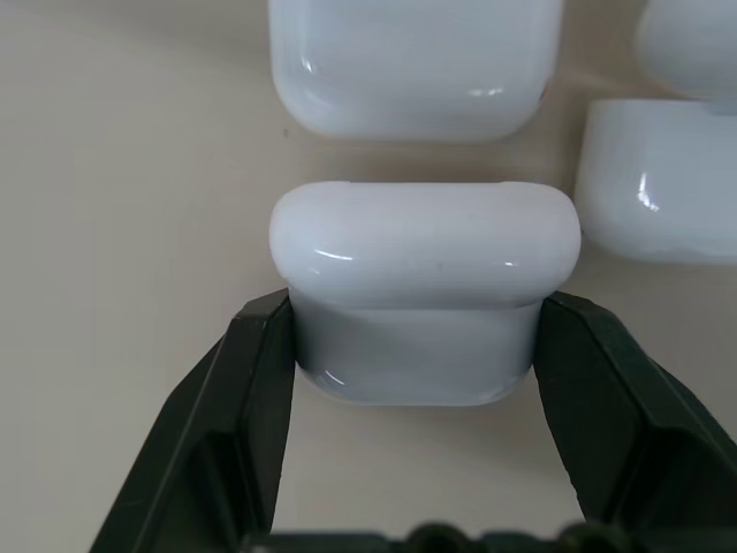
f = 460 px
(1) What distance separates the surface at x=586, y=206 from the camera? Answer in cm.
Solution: 7.7 cm.
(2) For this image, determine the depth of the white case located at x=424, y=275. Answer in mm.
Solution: It's about 74 mm away.
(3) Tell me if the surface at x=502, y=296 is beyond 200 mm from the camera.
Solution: nope
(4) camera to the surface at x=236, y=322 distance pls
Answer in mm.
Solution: The depth is 79 mm.
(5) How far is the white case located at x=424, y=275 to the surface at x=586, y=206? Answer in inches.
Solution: roughly 1.2 in
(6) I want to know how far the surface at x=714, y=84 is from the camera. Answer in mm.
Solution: About 69 mm.
